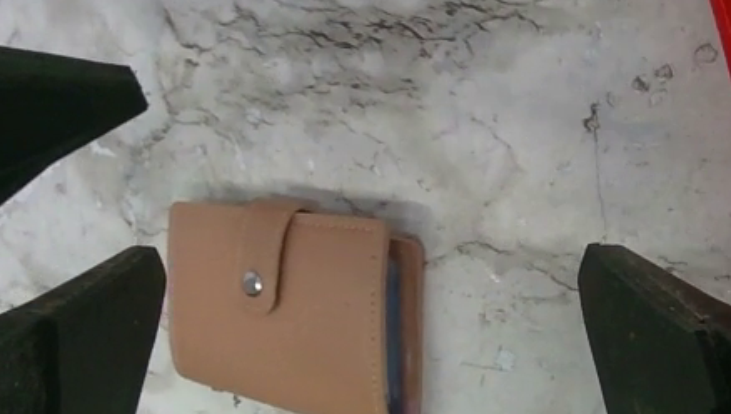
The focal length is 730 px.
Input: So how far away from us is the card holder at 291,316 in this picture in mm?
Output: 260 mm.
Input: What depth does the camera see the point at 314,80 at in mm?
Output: 263 mm.
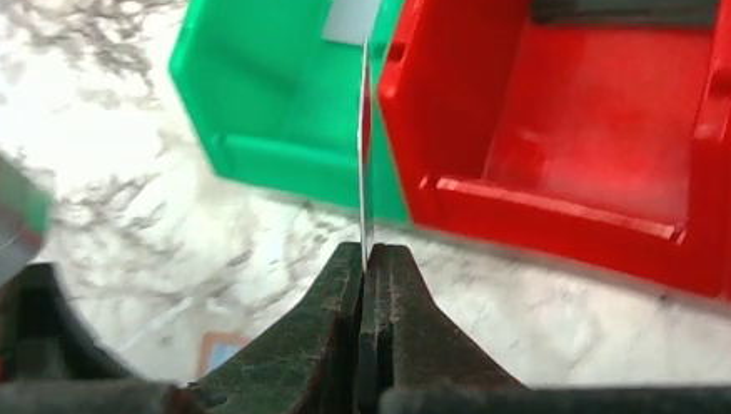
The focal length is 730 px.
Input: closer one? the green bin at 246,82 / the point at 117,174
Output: The green bin at 246,82.
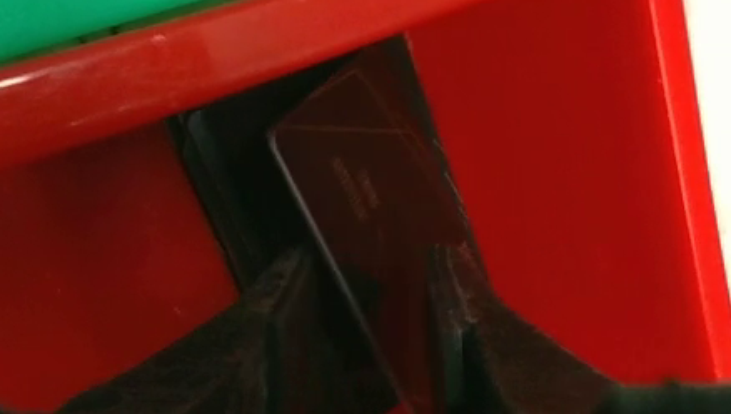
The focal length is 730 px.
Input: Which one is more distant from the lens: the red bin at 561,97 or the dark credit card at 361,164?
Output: The dark credit card.
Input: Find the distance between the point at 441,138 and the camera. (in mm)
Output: 181 mm.
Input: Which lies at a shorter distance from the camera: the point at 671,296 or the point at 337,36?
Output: The point at 337,36.
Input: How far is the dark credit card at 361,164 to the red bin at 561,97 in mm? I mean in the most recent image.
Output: 50 mm.
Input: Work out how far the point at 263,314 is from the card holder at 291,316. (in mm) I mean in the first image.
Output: 13 mm.
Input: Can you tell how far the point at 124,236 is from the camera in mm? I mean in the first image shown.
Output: 340 mm.
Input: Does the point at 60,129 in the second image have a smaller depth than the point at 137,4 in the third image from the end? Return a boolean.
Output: False
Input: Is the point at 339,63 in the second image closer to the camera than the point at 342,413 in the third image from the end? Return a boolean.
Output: False
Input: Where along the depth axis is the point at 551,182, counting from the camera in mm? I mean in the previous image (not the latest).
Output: 295 mm.
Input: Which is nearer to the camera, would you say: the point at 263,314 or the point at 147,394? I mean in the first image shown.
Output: The point at 263,314.
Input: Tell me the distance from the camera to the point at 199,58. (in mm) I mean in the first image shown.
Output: 293 mm.
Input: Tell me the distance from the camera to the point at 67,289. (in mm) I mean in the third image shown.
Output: 156 mm.
